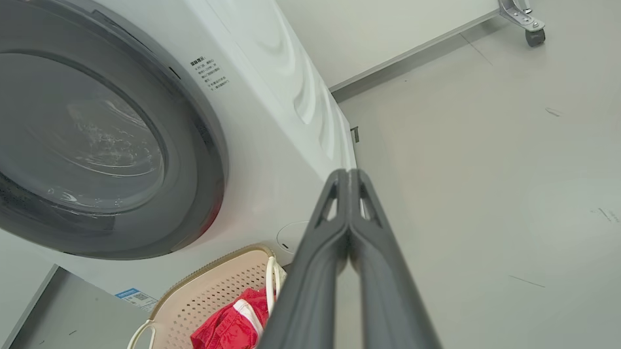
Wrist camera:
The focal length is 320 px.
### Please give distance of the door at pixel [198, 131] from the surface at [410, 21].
76.3cm

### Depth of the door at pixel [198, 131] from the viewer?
41.9cm

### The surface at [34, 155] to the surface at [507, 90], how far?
95.0cm

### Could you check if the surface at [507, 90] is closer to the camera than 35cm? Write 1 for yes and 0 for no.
0

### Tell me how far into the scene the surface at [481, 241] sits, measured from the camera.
50.2cm

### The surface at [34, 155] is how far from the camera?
55.1cm

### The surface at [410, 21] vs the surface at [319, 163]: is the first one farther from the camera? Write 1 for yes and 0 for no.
1

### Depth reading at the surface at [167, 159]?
51.1cm

